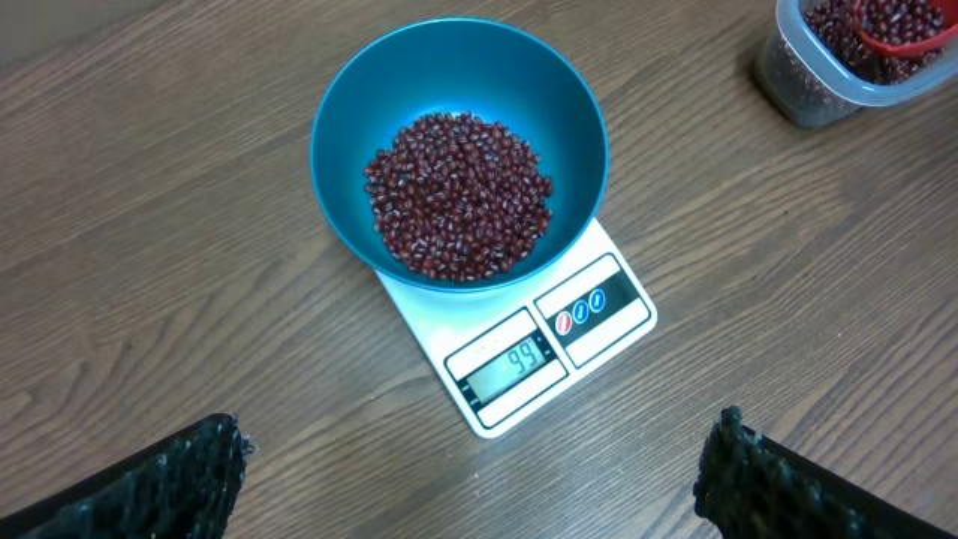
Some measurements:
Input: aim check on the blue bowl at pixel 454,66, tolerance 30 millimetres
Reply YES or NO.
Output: NO
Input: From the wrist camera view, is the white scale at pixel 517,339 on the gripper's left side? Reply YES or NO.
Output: NO
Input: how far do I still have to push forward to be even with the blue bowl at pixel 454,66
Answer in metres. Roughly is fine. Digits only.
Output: 0.27
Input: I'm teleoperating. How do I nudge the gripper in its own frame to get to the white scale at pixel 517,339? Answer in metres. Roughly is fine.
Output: right 0.02, down 0.11 and forward 0.20
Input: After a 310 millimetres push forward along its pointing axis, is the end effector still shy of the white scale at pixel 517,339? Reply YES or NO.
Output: NO
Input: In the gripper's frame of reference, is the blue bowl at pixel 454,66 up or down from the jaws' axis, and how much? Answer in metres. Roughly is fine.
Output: up 0.05
